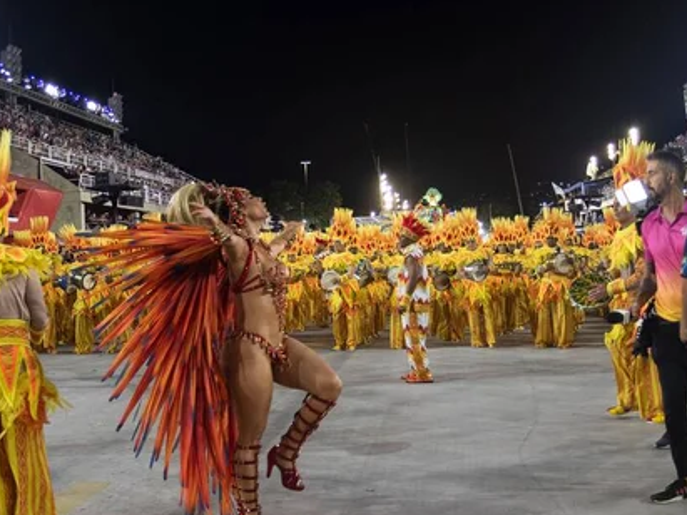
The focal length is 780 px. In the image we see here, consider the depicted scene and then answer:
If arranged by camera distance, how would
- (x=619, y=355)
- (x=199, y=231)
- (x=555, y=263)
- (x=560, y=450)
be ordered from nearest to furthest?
1. (x=199, y=231)
2. (x=560, y=450)
3. (x=619, y=355)
4. (x=555, y=263)

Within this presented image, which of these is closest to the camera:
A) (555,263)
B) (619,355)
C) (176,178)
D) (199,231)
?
(199,231)

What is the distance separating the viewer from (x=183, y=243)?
13.1 ft

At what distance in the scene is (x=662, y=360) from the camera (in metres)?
4.55

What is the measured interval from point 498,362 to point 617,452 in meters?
5.13

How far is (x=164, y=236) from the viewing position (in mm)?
3977

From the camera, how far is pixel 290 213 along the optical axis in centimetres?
5938

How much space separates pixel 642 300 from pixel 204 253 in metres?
2.66

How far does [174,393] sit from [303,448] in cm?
222

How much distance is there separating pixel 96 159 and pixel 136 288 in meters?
41.2

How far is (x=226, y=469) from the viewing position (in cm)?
404

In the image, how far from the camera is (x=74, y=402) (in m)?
8.41

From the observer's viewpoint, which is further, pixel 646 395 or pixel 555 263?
pixel 555 263

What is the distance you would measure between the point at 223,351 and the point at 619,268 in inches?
141

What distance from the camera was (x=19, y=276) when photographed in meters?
4.57

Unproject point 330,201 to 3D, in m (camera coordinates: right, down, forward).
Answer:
(-1.05, -4.38, 60.63)

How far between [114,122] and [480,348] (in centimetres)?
6316

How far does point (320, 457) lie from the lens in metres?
5.71

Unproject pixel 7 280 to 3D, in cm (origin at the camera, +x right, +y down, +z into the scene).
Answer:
(-195, 13, 450)

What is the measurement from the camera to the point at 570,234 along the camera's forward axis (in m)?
15.5

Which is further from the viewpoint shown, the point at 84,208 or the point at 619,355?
the point at 84,208

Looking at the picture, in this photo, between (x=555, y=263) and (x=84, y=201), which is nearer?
(x=555, y=263)

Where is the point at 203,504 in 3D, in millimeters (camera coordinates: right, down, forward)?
(-728, 1278, 4031)
